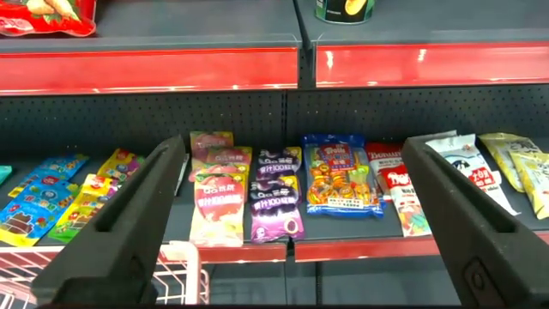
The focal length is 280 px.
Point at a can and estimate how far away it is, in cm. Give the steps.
Position in the image: (349, 12)
Opposite edges: (315, 12), (371, 12)
Size in pixels = 371 − 315 = 56 px
Physical size ≈ 6.3 cm
Depth = focal length × physical size ÷ size in pixels = 280 × 6.3 ÷ 56 = 31.5 cm
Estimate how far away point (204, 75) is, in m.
0.273
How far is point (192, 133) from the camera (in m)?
0.739
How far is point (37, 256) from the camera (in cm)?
35.7
